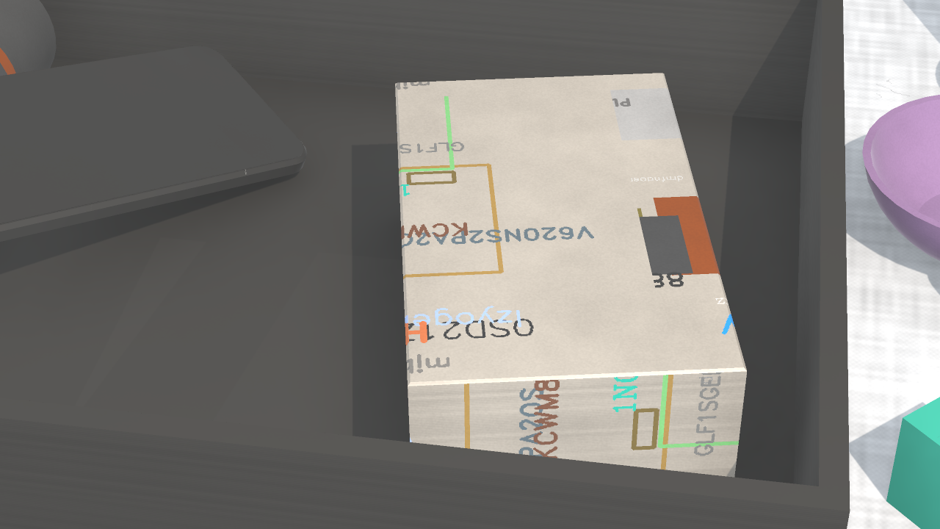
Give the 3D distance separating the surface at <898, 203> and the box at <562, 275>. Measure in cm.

Around 14.8 cm

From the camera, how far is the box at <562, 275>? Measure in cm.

Around 52.7 cm

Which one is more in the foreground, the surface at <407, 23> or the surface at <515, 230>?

The surface at <515, 230>

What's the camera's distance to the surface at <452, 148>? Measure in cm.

Around 58.3 cm

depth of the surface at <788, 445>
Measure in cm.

Around 55.2 cm

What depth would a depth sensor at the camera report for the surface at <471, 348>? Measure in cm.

Around 50.0 cm

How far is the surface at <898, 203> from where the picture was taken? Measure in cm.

Around 60.5 cm

